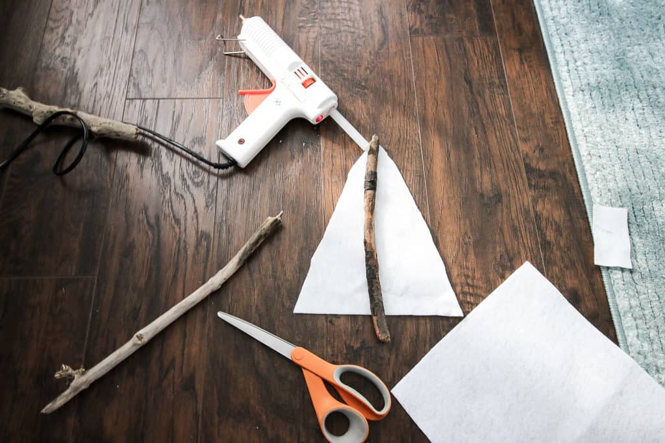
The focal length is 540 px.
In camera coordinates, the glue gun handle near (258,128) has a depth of 651 mm.
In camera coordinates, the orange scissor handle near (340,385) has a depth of 559 mm.
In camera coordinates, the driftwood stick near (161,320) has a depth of 589 mm.
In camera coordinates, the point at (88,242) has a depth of 628 mm.
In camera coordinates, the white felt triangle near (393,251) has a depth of 640 mm.
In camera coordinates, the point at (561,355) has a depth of 610 mm.
